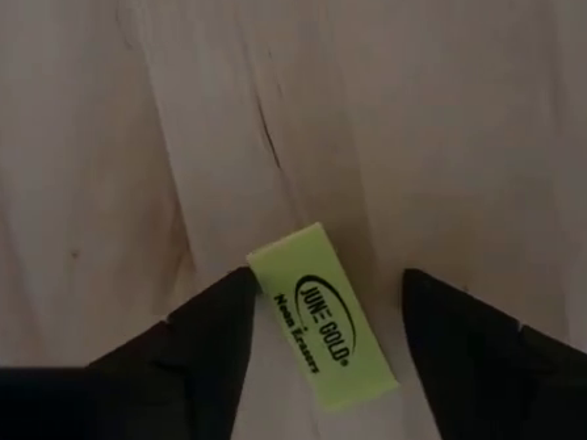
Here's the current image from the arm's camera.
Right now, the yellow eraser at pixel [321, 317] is 0.3 inches from the gripper tips.
